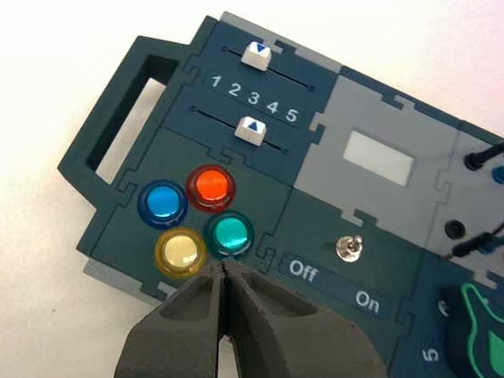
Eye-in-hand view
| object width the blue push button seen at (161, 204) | 3.0 cm. |
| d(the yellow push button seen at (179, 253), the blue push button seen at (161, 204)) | 3.2 cm. |
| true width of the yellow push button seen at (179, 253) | 3.2 cm. |
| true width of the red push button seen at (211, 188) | 3.1 cm. |
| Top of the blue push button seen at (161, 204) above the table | 9.5 cm. |
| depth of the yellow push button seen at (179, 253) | 22.9 cm. |
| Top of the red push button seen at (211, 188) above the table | 9.5 cm. |
